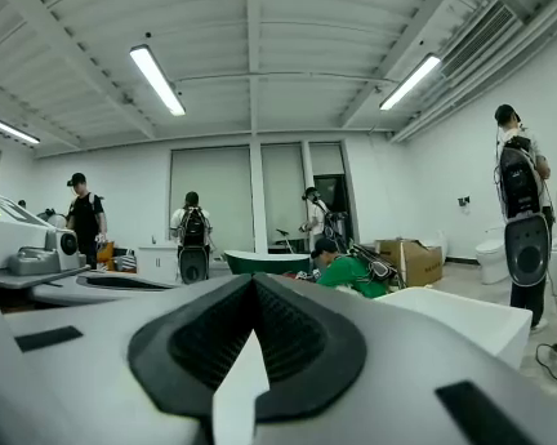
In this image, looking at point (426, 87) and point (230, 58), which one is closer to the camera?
point (230, 58)

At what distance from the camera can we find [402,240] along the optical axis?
251.2 cm

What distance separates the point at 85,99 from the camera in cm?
171.8

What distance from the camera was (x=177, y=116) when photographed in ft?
9.113

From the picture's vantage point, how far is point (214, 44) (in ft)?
4.802

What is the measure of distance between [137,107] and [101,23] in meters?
1.616

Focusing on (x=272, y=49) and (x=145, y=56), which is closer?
(x=145, y=56)

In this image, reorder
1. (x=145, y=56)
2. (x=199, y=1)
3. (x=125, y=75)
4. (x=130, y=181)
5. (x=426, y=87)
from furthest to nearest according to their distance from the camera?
(x=130, y=181)
(x=426, y=87)
(x=125, y=75)
(x=145, y=56)
(x=199, y=1)

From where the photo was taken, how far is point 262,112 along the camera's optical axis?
9.969 ft

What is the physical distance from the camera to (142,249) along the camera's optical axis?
2.723m

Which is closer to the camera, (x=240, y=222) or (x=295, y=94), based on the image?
(x=295, y=94)

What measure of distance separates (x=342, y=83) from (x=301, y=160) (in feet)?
5.569

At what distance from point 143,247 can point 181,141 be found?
215.8 cm

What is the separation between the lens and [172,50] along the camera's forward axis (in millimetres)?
1413

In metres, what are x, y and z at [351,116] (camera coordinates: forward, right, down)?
(3.102, 1.372, -1.839)

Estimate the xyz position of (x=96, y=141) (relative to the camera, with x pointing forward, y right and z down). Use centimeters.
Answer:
(287.9, -394.9, -157.5)

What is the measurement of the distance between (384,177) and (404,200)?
651mm

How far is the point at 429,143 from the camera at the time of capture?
3.216 meters

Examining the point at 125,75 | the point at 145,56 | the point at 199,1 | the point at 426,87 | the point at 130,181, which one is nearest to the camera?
the point at 199,1

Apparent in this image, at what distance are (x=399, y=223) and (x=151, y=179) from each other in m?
5.072

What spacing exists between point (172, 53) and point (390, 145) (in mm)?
4425

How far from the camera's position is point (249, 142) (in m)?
3.521

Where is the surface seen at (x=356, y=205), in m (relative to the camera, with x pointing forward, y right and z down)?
(3.732, 1.523, -0.289)
